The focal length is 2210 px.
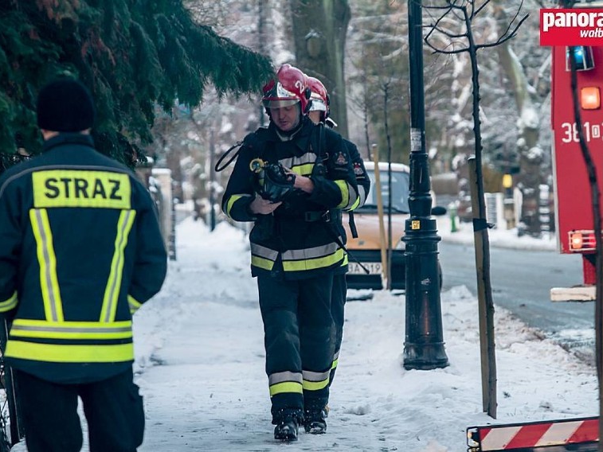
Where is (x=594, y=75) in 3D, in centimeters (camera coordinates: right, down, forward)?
(252, -129, 1900)

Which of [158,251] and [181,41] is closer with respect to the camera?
[158,251]

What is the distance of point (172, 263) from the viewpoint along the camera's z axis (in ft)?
161

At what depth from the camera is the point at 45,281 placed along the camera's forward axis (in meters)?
7.65

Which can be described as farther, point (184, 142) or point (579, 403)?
point (184, 142)

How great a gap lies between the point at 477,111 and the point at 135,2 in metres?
1.98

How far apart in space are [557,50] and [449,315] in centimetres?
574

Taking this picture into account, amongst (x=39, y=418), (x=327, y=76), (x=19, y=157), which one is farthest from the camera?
(x=327, y=76)

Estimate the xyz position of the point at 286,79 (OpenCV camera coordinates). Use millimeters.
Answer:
(-83, -806, 12214)

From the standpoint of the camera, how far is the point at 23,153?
39.8ft

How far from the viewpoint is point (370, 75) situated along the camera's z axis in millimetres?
39915

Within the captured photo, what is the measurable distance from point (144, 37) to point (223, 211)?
5.06 ft

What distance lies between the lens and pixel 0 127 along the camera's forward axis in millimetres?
8832

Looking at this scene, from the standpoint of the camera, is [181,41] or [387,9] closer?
[181,41]

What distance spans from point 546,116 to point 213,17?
40846mm

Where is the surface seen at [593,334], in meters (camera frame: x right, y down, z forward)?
(2.89, 1.08, 21.92)

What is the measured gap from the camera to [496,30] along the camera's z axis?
70.4 metres

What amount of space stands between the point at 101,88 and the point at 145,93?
125 centimetres

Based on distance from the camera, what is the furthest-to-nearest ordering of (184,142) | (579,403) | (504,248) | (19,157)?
(504,248), (184,142), (579,403), (19,157)

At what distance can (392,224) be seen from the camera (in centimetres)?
3017

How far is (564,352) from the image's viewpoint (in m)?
19.3

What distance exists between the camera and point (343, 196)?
40.1 feet

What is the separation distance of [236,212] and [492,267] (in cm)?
3228
